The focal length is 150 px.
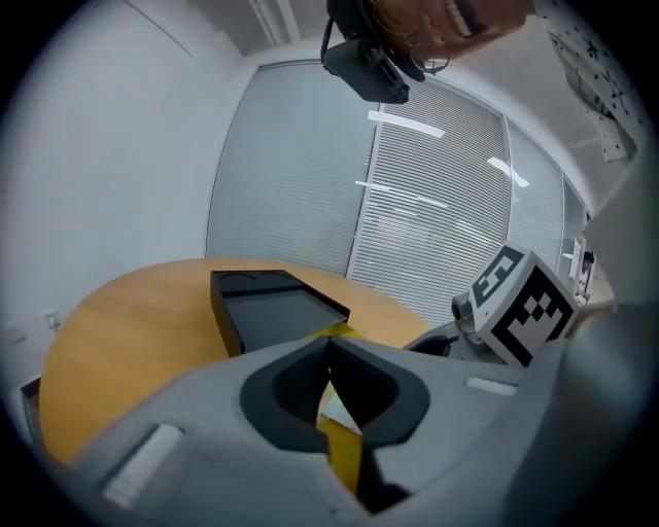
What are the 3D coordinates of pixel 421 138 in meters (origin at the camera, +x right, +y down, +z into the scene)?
(0.600, -0.813, 0.768)

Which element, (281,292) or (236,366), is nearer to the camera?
(236,366)

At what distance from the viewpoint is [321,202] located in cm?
90.3

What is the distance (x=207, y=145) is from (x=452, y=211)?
181.4 cm

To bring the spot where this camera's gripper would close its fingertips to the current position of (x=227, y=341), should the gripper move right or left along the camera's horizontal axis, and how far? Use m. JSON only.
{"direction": "left", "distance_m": 0.167}

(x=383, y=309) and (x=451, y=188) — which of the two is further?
(x=451, y=188)

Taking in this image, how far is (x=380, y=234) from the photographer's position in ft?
2.925

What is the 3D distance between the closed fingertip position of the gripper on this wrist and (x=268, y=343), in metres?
0.128

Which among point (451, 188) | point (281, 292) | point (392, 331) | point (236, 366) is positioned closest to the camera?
point (236, 366)

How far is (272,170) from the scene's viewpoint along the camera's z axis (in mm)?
903

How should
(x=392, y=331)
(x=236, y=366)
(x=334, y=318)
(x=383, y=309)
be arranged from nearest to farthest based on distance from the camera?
1. (x=236, y=366)
2. (x=334, y=318)
3. (x=392, y=331)
4. (x=383, y=309)

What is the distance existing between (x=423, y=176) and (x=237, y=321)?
1.129 metres

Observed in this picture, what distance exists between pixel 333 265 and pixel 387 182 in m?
0.602

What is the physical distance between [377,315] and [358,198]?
68.5 cm

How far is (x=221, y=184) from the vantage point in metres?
0.952

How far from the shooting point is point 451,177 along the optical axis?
78.4cm

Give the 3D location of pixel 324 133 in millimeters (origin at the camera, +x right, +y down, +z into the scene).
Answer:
(-31, -837, 834)

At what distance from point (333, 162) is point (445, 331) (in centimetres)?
100.5

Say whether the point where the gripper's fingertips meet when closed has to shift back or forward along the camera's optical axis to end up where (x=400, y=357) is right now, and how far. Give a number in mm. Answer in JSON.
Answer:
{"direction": "back", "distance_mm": 41}

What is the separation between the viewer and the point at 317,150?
85.7 cm

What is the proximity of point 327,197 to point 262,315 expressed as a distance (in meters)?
0.819

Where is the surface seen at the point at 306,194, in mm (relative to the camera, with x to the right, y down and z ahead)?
(-144, -423, 905)

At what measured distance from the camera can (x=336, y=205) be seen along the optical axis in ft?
2.943

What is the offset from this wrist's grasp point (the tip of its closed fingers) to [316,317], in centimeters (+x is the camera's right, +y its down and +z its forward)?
(-3.2, 4.8, 16.8)

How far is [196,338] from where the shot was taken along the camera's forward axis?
20.7 cm

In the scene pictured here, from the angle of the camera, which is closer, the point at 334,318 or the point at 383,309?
the point at 334,318

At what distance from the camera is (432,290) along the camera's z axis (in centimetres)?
90.4
